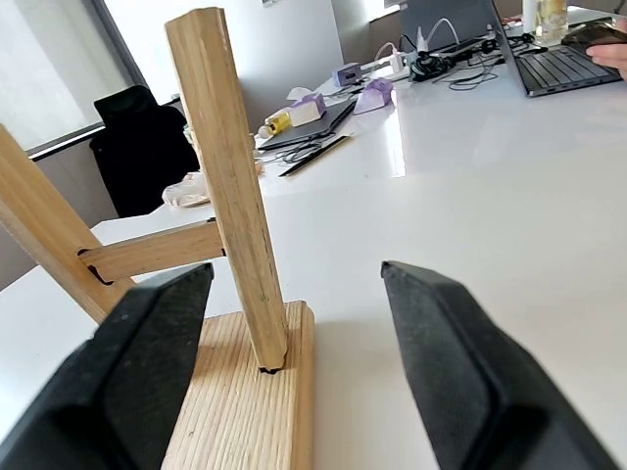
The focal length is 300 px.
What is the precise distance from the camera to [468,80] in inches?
27.25

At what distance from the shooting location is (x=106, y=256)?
19.3cm

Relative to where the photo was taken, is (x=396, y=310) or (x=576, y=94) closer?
(x=396, y=310)

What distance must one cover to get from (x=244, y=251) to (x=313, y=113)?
81.2 cm

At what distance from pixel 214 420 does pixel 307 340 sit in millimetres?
75

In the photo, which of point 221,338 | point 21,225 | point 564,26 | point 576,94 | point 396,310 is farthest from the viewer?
point 564,26

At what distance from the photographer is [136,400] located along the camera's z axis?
61 mm

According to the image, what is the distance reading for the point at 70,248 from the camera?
0.616ft

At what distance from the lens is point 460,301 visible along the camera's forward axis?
0.219ft

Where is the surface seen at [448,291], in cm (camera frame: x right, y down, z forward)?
(3.3, 0.9, 6.9)

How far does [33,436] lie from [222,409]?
14.8cm

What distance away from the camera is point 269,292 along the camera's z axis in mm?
162

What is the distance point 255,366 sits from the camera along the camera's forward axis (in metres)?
0.195

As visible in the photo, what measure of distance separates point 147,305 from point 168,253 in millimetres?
131

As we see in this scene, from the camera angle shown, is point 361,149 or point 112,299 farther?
point 361,149

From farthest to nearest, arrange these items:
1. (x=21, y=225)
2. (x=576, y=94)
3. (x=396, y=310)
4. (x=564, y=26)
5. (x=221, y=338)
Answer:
1. (x=564, y=26)
2. (x=576, y=94)
3. (x=221, y=338)
4. (x=21, y=225)
5. (x=396, y=310)

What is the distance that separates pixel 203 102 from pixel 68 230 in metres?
0.139

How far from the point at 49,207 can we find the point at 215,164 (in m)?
0.128

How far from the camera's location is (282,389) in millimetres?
177

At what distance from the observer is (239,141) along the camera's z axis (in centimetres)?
12.5

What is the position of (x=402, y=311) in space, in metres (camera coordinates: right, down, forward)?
(0.028, 0.018, 0.088)

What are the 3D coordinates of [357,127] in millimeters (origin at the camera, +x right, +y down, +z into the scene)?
(119, -297, 708)

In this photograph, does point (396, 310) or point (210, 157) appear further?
point (210, 157)
